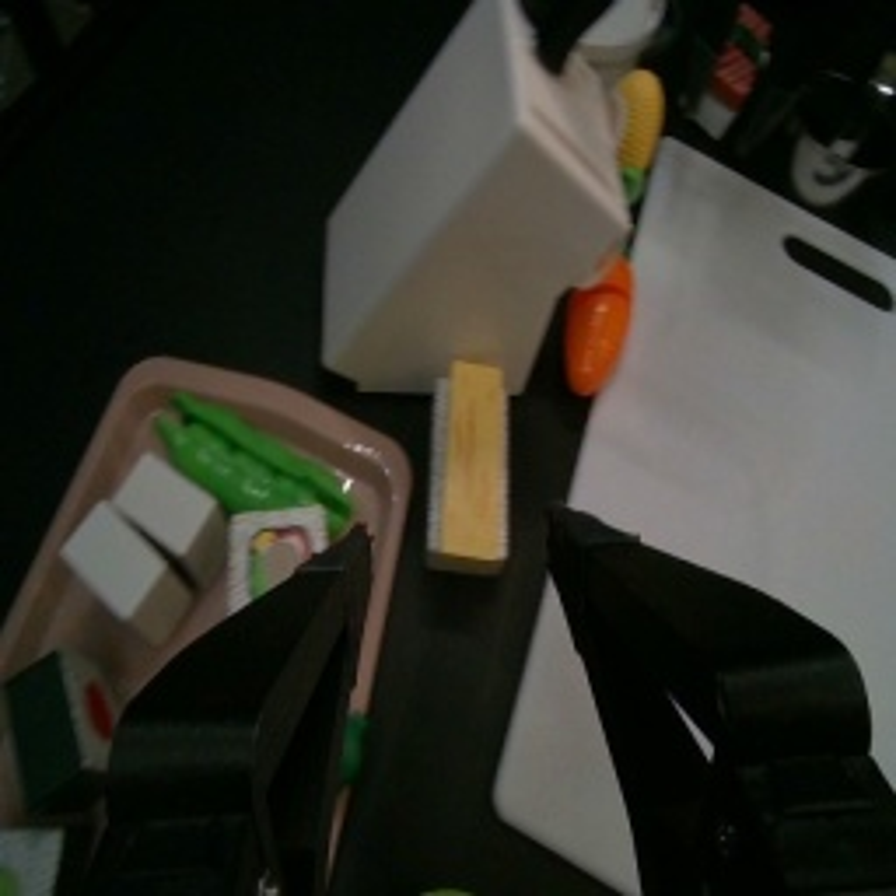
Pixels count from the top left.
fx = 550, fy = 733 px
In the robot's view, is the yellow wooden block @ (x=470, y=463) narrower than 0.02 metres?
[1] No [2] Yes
1

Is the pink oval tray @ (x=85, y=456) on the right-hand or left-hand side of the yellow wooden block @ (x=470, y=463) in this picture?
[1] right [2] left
2

